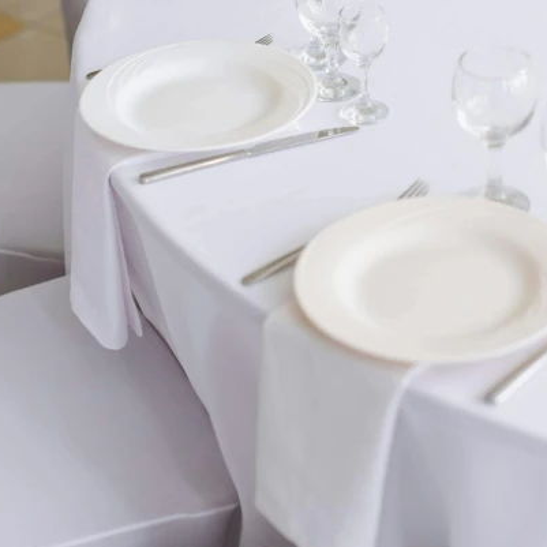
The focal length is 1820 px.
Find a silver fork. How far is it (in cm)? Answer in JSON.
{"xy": [257, 42], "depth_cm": 201.2}
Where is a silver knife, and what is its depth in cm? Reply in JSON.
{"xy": [247, 153], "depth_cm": 179.2}
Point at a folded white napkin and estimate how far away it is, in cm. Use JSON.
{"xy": [325, 439], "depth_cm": 154.7}
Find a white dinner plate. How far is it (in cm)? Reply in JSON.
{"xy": [437, 281], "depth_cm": 161.4}
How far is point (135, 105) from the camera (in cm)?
189.0
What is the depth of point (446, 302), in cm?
159.2
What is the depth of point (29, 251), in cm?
224.8
